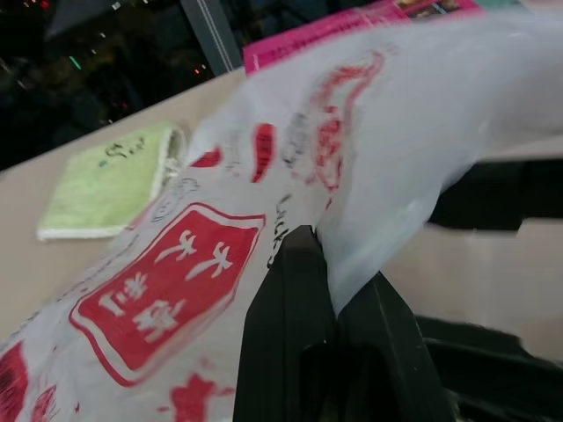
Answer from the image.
The estimated depth of the spot at (361, 229) from the camera is 70 millimeters.
Along the camera's viewing axis, the spot at (362, 272) is 66 millimeters out.
From the viewpoint of this photo, the green cloth at (105, 180) is 371 millimeters away.
